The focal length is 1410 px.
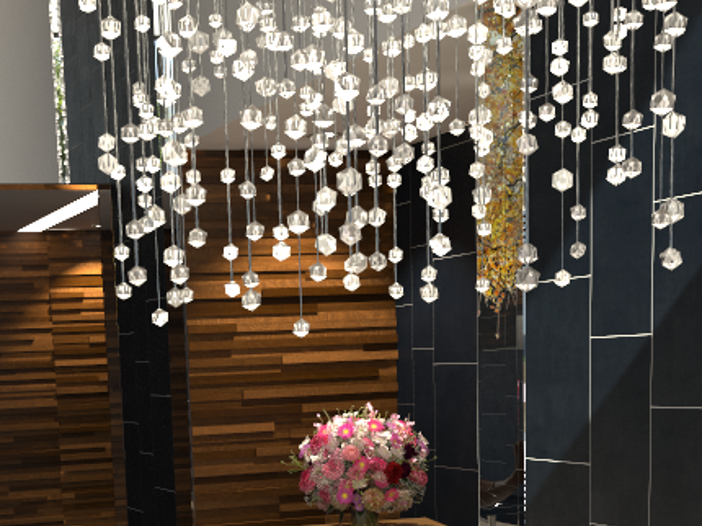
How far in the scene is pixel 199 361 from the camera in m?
7.91

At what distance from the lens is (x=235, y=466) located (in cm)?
794

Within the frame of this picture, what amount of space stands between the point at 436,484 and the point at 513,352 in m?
3.30

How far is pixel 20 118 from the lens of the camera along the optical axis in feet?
29.5

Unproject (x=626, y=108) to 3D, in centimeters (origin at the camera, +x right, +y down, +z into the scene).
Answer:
(76, -40, 428)

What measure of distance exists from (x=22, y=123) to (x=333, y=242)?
6.29m

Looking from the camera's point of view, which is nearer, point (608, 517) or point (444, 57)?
point (608, 517)

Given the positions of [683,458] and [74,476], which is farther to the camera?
[74,476]

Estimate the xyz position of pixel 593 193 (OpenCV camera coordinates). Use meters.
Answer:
(0.70, -0.18, 4.41)

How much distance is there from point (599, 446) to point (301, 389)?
3967 mm

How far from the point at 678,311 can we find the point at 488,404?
1034 millimetres

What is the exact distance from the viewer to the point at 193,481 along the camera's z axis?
309 inches

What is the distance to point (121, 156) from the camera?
29.4 feet

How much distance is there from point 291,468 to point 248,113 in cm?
536

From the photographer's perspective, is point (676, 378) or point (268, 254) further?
point (268, 254)

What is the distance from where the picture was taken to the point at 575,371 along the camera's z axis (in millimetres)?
4455

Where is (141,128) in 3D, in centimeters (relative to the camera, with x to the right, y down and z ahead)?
(-44, -28, 308)

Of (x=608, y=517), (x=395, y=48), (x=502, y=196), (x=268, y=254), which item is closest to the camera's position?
(x=395, y=48)

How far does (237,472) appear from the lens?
795cm

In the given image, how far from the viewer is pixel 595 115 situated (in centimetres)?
339

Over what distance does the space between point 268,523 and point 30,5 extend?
3.53 metres

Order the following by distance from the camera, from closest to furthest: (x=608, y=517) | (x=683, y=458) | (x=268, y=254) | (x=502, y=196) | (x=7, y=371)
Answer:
(x=683, y=458) → (x=608, y=517) → (x=502, y=196) → (x=268, y=254) → (x=7, y=371)

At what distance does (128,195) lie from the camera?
8848 millimetres
